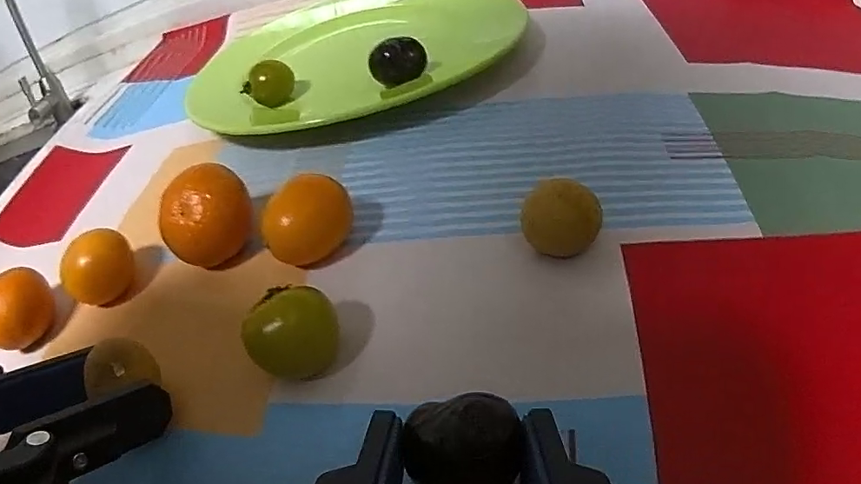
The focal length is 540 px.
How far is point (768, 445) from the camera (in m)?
0.122
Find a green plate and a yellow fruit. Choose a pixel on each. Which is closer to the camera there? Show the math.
Green plate: at (469, 26), depth ≈ 30.9 cm
Yellow fruit: at (561, 215), depth ≈ 16.5 cm
Comparison: 16.5 < 30.9
Closer to the camera: yellow fruit
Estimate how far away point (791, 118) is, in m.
0.221
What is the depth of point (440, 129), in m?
0.245
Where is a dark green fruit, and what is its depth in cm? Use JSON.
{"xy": [460, 446], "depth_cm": 10.4}
